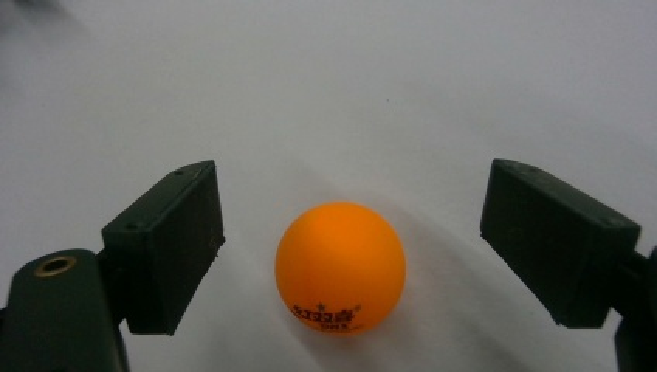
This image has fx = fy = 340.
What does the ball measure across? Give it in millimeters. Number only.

37

